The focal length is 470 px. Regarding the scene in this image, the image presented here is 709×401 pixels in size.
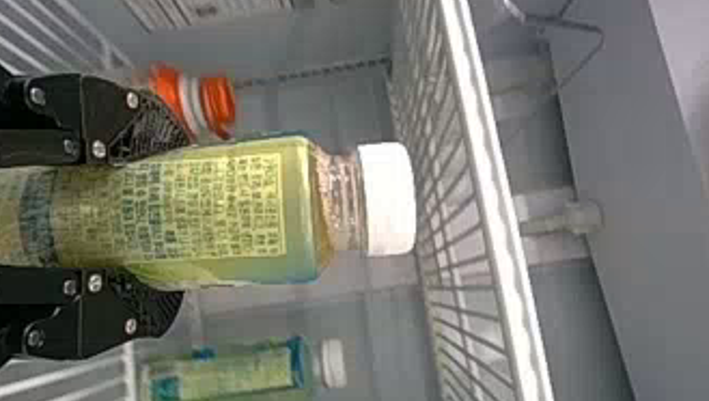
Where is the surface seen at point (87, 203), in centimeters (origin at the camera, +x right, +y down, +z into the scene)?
(-8.3, 0.1, 14.1)

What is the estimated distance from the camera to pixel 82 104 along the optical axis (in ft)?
0.420

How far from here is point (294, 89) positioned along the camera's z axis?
60.2cm

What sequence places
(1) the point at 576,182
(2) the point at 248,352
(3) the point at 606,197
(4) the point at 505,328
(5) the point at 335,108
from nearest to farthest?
(4) the point at 505,328, (2) the point at 248,352, (3) the point at 606,197, (1) the point at 576,182, (5) the point at 335,108

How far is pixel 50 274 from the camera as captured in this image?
11.6 cm

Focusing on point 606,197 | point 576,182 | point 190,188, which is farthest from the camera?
point 576,182

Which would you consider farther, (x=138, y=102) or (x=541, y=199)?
(x=541, y=199)

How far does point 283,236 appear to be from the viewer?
5.69 inches

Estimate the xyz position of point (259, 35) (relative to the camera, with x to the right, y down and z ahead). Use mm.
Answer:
(-99, -172, 488)

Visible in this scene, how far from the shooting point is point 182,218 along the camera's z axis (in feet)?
0.468

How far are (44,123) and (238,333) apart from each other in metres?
0.477

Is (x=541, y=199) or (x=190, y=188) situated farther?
(x=541, y=199)

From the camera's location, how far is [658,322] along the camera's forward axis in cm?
44.3

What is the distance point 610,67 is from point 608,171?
0.334 ft

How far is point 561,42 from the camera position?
1.046 ft

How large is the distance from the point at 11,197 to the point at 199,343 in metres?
0.451

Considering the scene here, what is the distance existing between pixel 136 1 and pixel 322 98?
25.0 cm

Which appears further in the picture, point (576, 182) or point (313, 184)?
point (576, 182)

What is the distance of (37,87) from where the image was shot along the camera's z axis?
0.118 meters

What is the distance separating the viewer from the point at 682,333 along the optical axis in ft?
1.351

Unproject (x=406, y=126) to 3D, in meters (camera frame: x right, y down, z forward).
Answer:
(0.056, -0.082, 0.521)

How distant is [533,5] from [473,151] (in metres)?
0.379

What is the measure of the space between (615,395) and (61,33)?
66.1 cm
